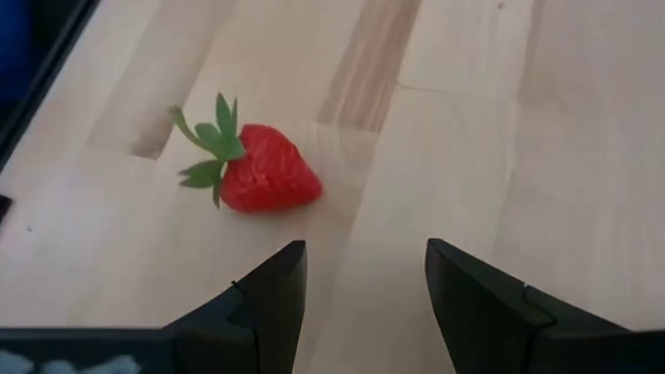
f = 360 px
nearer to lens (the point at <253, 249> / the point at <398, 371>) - The point at <398, 371>
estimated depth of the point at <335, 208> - 0.134 m
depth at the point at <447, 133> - 0.133 m
